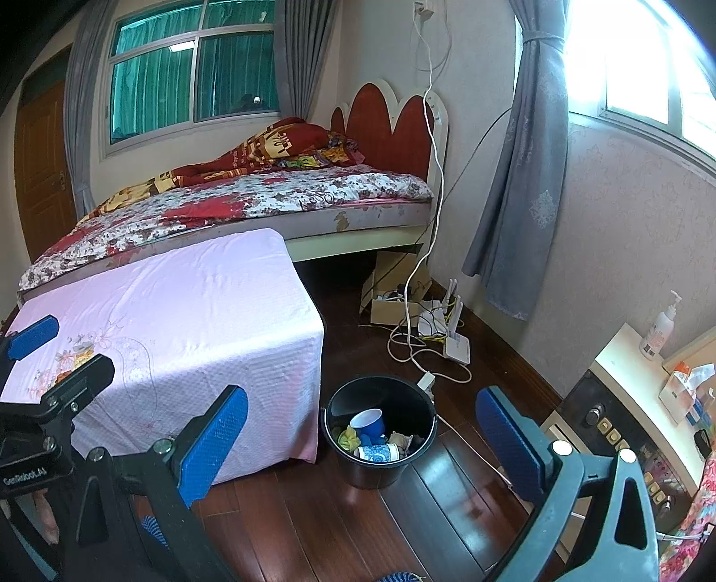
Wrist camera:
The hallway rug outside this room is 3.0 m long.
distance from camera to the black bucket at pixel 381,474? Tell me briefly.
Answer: I'd say 53.5 centimetres.
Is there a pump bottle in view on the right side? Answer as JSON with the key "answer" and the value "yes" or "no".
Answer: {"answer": "yes"}
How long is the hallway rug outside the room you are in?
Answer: The hallway rug is 3.0 m long.
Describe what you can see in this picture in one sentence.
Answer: A bedroom with a bed, a table draped in a pale pink cloth, a black bucket holding some rubbish on a dark wooden floor, grey curtains, and blue-padded grippers in the foreground.
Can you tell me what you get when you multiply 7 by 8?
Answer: Multiplying 7 by 8 gives 56.
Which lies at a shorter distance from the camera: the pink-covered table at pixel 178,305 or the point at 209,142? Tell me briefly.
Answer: The pink-covered table at pixel 178,305 sits closer.
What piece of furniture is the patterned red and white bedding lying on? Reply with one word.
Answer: Bed
